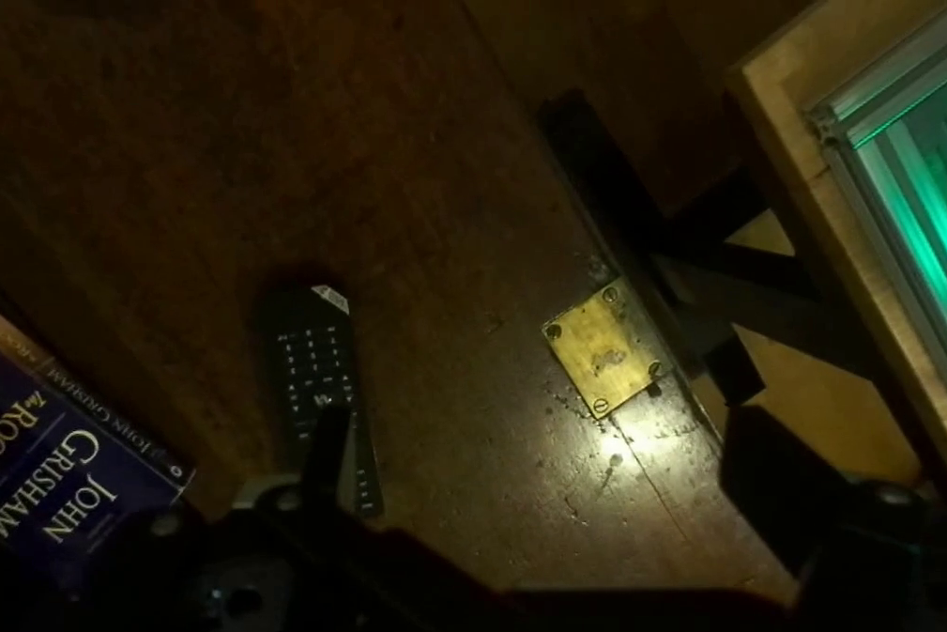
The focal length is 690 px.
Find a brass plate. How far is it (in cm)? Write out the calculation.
Position in the image: (606, 350)
Endpoints: (582, 304), (636, 392)
Span in pixels = √((636 - 582)² + (392 - 304)²) = 103 px
Physical span ≈ 7.5 cm
Distance = focal length · physical span / span in pixels = 690 · 7.5 / 103 = 50.2 cm
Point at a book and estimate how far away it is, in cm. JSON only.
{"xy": [10, 433], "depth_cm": 41.7}
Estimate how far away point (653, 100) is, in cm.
115.3
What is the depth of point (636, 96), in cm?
115.0
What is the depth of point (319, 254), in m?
0.440
